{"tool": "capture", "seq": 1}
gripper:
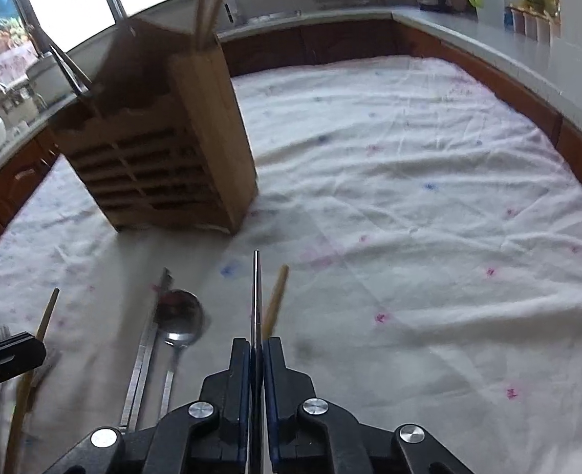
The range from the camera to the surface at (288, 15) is 112 cm.
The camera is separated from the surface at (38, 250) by 29 cm.
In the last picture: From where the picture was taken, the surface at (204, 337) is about 18 cm away.
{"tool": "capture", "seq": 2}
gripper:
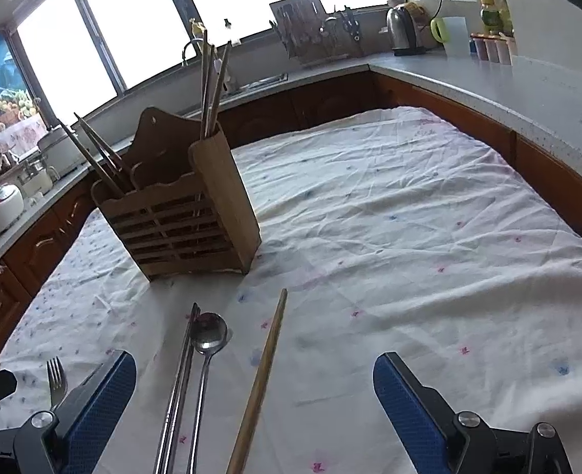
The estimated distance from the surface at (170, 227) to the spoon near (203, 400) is 17 cm.
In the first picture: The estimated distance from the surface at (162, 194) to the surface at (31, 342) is 15 cm.
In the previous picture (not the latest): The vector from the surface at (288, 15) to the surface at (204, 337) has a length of 139 cm.
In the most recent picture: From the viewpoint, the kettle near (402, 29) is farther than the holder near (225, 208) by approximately 77 cm.
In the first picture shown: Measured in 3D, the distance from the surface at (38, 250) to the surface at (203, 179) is 26 cm.
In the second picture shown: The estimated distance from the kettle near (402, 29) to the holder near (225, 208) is 127 cm.
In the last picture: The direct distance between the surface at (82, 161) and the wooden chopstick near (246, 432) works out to 196 cm.
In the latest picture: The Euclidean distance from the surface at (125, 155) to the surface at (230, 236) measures 17 cm.
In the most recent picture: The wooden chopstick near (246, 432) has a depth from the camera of 17 cm.
